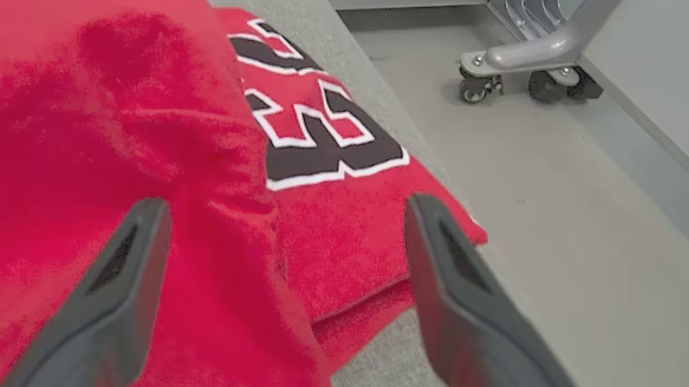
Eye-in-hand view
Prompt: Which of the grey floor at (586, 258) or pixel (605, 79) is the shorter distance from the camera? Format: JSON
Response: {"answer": "grey floor at (586, 258)"}

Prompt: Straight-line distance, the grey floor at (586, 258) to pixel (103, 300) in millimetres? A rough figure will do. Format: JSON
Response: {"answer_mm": 720}

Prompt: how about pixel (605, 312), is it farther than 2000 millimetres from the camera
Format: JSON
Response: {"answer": false}

